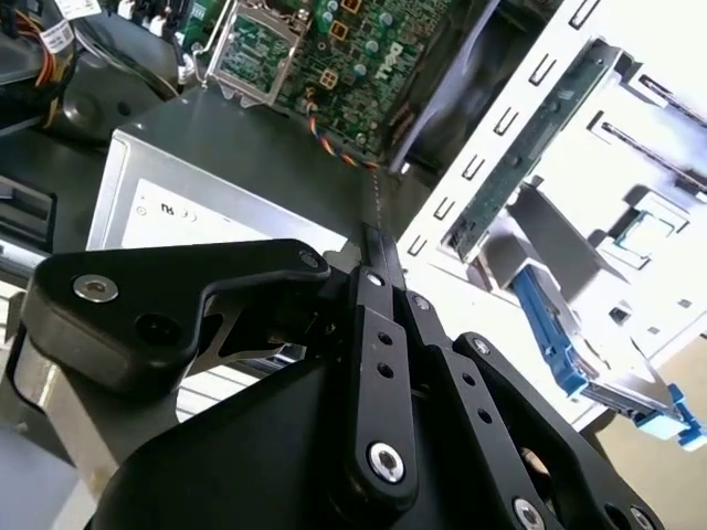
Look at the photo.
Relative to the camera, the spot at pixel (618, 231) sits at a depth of 382 millimetres.
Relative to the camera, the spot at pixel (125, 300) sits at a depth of 72 millimetres.
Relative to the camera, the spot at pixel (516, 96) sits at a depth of 170 millimetres.
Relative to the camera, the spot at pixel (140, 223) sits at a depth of 220 millimetres.
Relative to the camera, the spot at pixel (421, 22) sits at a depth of 297 millimetres.
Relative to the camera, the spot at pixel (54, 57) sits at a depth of 281 millimetres.
